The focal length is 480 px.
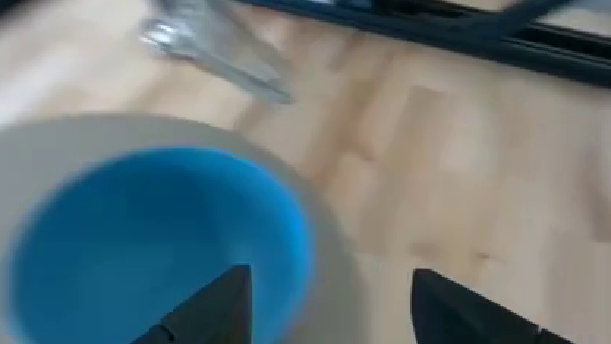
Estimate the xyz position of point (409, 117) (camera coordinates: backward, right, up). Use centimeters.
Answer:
(-44.3, 9.5, 4.9)

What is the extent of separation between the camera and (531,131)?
1.440ft

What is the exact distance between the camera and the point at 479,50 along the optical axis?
0.520 meters

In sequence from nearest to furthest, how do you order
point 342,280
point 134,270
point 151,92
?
1. point 134,270
2. point 342,280
3. point 151,92

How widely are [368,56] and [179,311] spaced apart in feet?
1.538

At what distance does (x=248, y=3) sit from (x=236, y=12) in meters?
0.025

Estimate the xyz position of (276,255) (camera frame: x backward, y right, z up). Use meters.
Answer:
(-0.276, -0.017, -0.049)

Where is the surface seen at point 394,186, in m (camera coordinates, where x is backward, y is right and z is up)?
(-0.376, 0.070, -0.012)

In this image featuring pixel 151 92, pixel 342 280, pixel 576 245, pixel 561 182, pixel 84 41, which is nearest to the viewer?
pixel 342 280

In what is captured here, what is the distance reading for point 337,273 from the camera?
314 millimetres

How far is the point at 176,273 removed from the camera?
29.2 cm

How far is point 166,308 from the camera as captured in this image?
0.276 m

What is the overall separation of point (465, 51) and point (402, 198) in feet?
0.784

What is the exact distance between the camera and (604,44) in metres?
0.522

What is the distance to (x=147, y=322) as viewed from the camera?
0.873 feet

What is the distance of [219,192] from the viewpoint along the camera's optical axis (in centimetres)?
29.5

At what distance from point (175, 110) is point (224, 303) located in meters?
0.371

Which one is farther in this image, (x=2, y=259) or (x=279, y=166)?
(x=279, y=166)

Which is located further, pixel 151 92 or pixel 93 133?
pixel 151 92

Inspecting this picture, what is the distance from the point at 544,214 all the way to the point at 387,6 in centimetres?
30.1

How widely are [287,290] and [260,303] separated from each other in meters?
0.045

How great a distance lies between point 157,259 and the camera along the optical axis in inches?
11.57

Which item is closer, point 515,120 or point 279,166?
point 279,166
